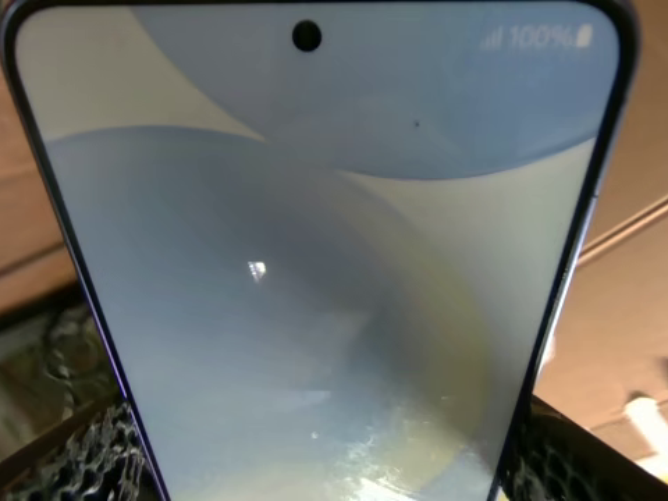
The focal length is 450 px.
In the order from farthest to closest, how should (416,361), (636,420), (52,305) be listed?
1. (636,420)
2. (52,305)
3. (416,361)

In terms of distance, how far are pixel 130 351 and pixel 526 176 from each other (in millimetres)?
72

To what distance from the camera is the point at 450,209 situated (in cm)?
6.5

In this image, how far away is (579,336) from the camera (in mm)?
884

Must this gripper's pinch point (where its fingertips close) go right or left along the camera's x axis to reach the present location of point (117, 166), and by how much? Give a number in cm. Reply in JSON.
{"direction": "left", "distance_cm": 2.9}

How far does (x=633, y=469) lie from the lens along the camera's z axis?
0.06 m

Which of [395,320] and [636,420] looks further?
[636,420]

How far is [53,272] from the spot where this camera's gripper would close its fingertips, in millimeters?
403

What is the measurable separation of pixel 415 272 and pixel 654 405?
104.3 centimetres

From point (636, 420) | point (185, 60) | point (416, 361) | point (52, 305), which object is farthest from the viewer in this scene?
point (636, 420)

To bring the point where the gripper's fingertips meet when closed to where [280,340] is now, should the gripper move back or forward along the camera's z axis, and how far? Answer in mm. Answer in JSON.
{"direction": "back", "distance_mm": 18}

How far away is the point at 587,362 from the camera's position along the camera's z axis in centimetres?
89.6

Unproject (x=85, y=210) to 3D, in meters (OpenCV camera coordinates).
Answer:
(-0.037, -0.006, 0.066)

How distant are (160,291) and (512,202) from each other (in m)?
0.06

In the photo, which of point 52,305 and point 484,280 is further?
point 52,305

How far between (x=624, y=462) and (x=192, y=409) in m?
0.07

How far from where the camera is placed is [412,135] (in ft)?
0.20

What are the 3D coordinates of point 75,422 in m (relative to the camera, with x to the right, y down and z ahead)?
(-0.043, 0.029, 0.074)

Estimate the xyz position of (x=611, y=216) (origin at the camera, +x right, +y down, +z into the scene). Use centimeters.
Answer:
(48.7, -6.0, 78.9)

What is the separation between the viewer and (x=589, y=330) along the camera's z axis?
873mm

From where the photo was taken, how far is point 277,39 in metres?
0.06

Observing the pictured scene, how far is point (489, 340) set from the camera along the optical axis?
7.6cm

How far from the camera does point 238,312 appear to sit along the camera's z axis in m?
0.07

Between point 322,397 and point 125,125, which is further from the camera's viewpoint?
point 322,397

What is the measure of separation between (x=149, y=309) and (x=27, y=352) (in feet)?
1.53

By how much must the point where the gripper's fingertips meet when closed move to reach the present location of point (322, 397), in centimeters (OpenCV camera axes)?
(-0.1, -0.7, -1.1)
